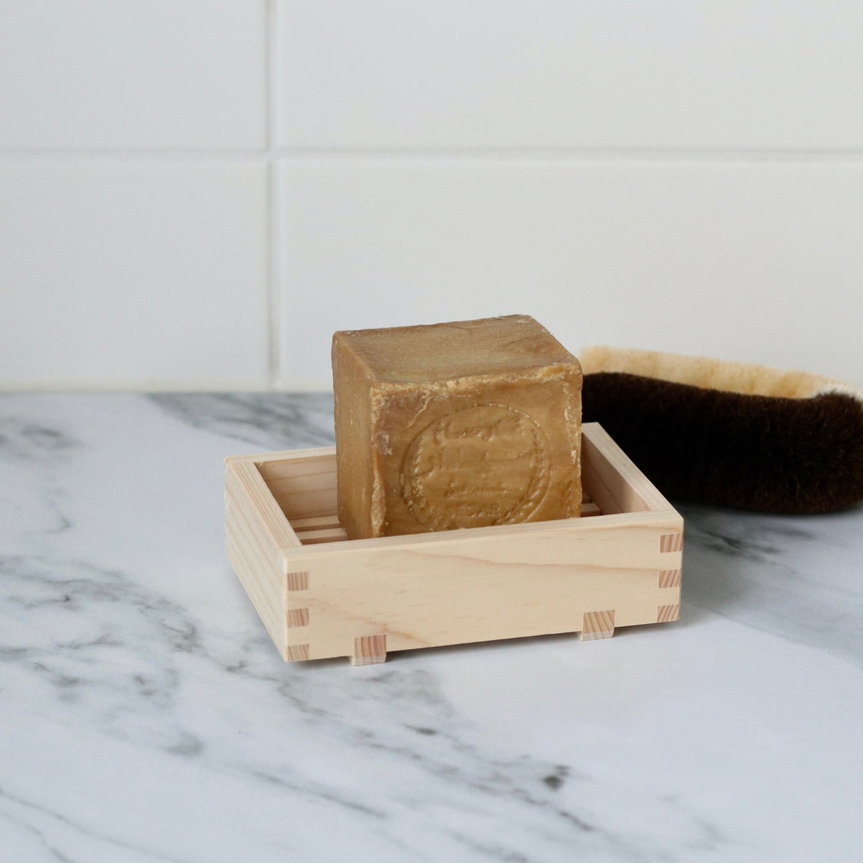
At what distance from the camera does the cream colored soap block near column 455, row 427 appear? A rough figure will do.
About 597 millimeters.
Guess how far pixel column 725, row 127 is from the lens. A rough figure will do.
Maybe 799 millimeters.
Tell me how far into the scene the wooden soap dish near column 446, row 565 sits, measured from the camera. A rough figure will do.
Around 595 millimeters.
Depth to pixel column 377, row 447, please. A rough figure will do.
It's roughly 590 millimeters from the lens.
